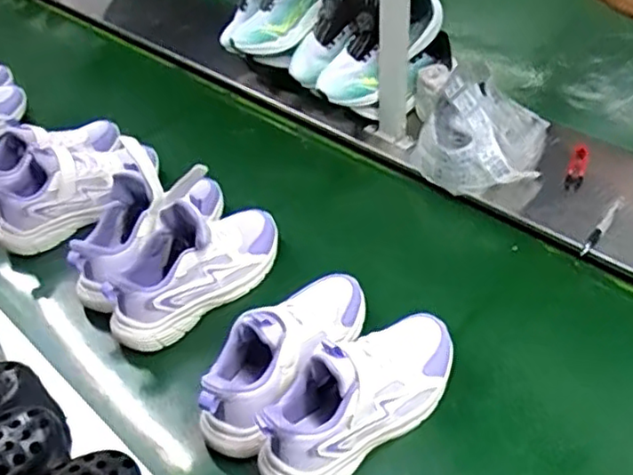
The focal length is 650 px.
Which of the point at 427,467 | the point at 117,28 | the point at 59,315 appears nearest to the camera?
the point at 427,467

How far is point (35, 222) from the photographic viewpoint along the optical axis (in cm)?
92.2

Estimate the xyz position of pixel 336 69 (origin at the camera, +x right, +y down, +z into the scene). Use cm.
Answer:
(3.1, -25.8, 100.7)

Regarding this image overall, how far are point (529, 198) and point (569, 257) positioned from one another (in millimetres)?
123

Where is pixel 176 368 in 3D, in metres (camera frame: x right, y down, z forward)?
(-0.178, 0.166, 0.829)

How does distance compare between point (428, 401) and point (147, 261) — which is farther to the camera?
point (147, 261)

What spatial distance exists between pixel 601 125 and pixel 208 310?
1833mm

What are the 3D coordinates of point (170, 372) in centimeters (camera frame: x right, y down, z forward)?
(-18.5, 17.0, 82.7)

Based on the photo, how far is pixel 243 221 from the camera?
0.890 m

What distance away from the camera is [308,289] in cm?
77.6

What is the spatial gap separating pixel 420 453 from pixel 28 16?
159.3 cm

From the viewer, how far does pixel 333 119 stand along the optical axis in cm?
113.3

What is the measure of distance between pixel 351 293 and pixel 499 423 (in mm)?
216

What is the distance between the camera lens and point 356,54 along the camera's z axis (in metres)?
0.990

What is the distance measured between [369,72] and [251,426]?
560 mm

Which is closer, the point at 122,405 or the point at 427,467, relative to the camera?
the point at 427,467

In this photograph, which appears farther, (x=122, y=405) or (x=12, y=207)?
(x=122, y=405)

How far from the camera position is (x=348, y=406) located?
2.008 feet

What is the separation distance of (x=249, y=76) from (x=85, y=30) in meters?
0.585

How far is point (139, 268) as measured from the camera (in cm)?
80.6

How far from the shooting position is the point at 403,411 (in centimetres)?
67.4

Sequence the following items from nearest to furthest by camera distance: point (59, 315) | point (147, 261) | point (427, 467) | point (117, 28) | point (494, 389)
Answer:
point (427, 467) → point (494, 389) → point (147, 261) → point (59, 315) → point (117, 28)

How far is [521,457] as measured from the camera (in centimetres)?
66.0
